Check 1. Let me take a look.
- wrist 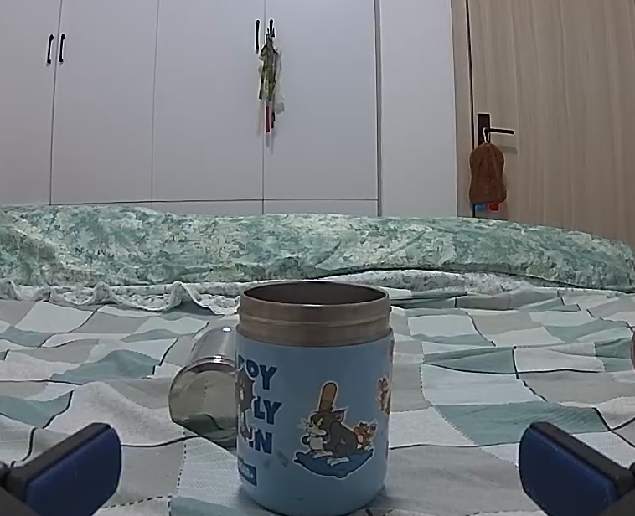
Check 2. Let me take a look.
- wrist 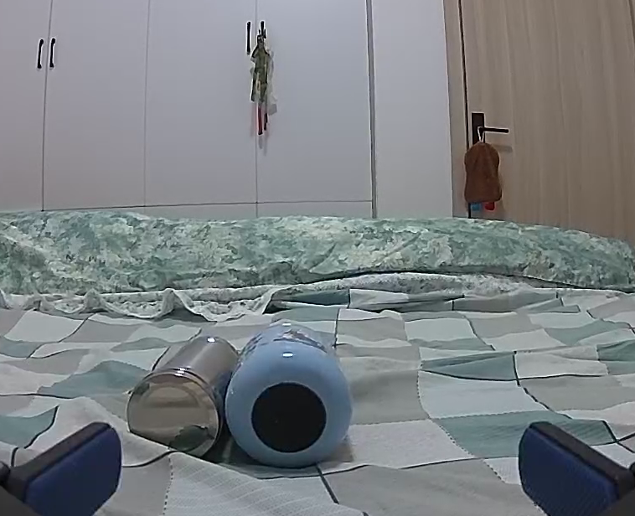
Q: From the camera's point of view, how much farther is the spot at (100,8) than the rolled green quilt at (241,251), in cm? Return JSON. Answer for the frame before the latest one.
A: {"result_cm": 107}
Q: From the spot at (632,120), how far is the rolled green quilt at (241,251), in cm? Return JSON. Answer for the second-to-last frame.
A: {"result_cm": 189}
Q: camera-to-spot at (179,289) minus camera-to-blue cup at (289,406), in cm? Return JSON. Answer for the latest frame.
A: {"result_cm": 68}
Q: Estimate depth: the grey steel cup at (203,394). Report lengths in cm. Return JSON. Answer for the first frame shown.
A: {"result_cm": 40}
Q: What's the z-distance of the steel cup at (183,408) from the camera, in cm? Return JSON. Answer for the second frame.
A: {"result_cm": 38}
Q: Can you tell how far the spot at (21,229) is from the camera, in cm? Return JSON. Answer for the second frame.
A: {"result_cm": 124}
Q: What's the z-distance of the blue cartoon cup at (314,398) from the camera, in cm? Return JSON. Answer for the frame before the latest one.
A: {"result_cm": 28}
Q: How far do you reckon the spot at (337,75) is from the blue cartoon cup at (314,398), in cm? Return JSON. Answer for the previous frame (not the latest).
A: {"result_cm": 212}
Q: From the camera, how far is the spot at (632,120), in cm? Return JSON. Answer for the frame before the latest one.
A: {"result_cm": 229}
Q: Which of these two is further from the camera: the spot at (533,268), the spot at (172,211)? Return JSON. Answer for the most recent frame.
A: {"result": "spot at (172,211)"}
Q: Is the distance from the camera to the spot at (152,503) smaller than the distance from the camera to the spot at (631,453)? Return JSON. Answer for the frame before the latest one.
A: {"result": true}
